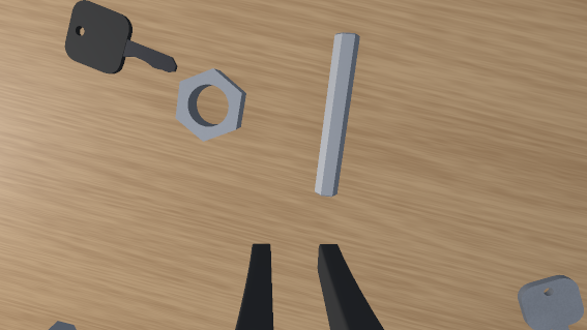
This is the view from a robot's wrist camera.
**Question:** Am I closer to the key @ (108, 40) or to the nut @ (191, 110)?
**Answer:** the nut

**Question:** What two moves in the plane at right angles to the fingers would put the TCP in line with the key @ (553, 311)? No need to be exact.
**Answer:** 12 centimeters to the right and 5 centimeters down

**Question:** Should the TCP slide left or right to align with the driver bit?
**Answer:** right

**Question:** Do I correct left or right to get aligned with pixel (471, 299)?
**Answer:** right

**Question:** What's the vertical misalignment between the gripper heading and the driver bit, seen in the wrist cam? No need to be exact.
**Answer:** 4 centimeters up

